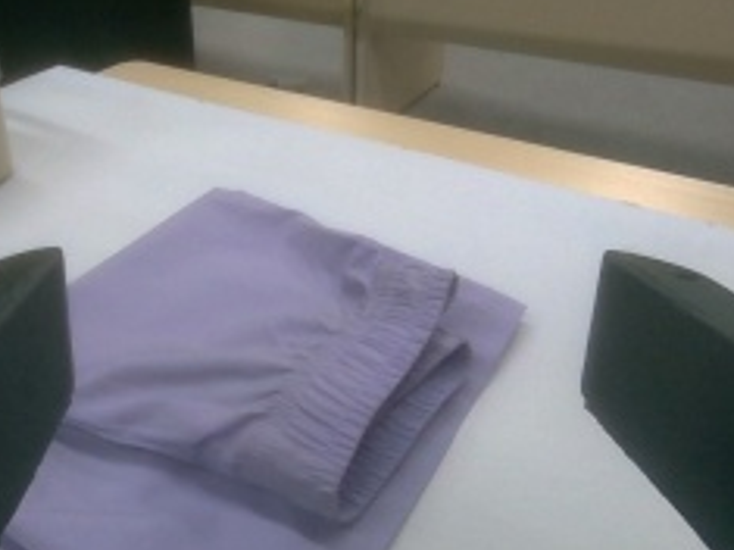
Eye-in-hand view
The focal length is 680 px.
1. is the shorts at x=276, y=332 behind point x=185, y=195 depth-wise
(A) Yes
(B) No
B
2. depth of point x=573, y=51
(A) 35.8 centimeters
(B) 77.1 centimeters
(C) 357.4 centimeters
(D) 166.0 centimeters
D
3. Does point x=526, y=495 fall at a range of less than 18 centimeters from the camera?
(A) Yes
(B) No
B
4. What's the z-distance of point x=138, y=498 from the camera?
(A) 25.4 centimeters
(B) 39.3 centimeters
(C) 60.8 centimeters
A
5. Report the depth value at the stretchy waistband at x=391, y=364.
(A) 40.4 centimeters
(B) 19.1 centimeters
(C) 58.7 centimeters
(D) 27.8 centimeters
D
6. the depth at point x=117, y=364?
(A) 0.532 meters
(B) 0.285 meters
B
